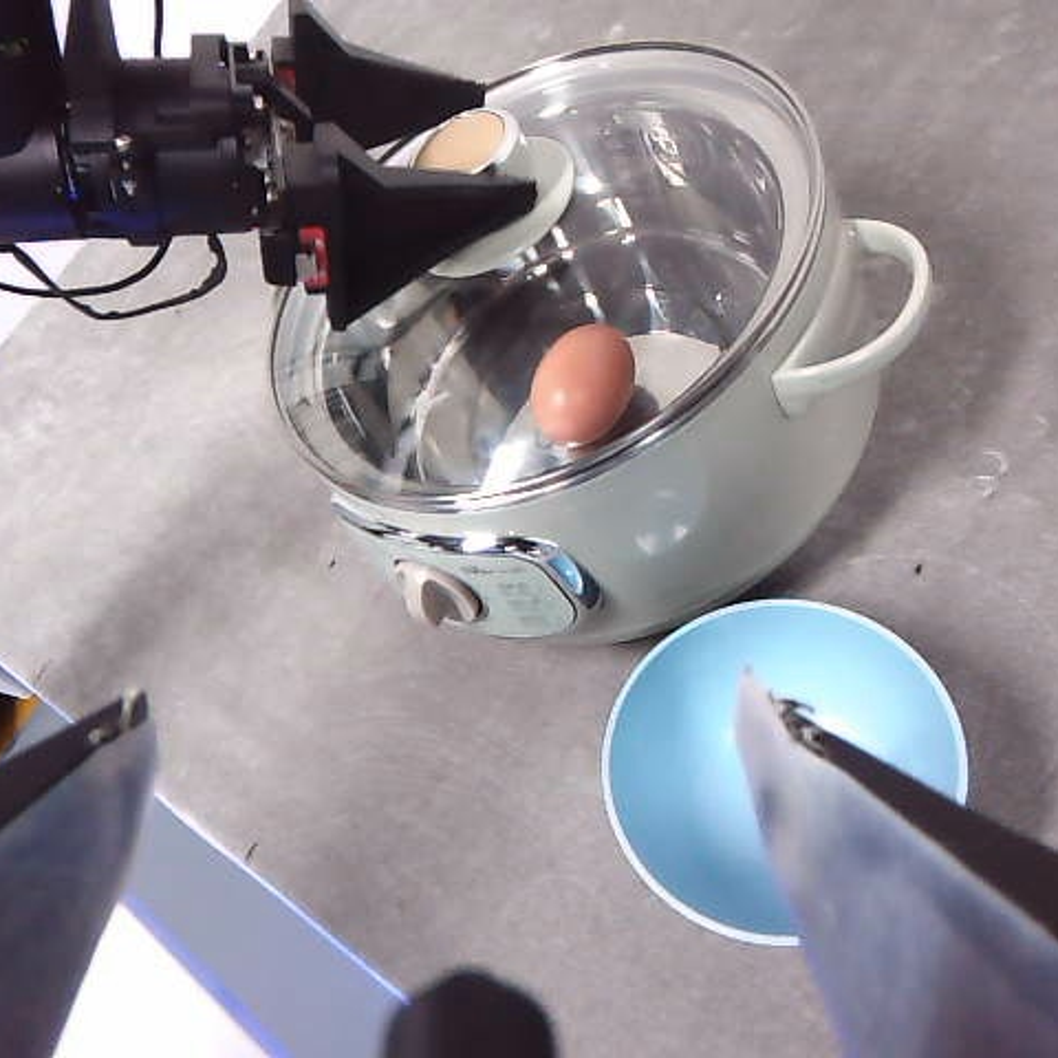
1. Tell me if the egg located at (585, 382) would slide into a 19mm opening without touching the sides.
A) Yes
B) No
B
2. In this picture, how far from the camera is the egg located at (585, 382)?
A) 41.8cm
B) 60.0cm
A
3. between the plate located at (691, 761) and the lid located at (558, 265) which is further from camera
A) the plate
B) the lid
B
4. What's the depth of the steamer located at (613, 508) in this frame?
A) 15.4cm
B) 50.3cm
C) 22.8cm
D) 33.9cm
D
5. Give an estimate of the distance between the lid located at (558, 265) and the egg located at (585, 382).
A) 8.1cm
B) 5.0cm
A
